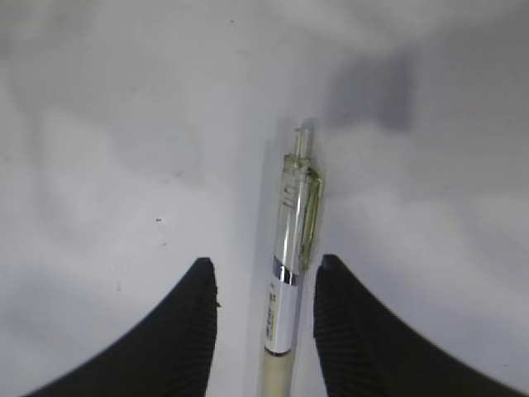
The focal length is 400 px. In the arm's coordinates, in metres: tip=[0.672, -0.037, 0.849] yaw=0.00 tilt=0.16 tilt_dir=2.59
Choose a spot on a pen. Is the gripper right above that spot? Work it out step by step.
Pen: pixel (302, 186)
Going straight down, the gripper lands at: (274, 210)
Error right in the picture ≈ 0.010 m
Error up in the picture ≈ 0.011 m
Picture right, in the arm's axes = (cos(yaw), sin(yaw)) = (cos(0.00), sin(0.00)) = (1.000, 0.000)
Picture up, in the arm's axes = (-sin(yaw), cos(yaw)) = (0.000, 1.000)
Move = error right × picture right + error up × picture up = 0.010 × (1.000, 0.000) + 0.011 × (0.000, 1.000) = (0.010, 0.011) m
Goal = tip + move = (0.672, -0.037) + (0.010, 0.011) = (0.682, -0.026) m
Distance to move = √(0.010² + 0.011²) = 0.015 m
Lined up (within 0.02 m)? 0.015 < 0.02, so yes
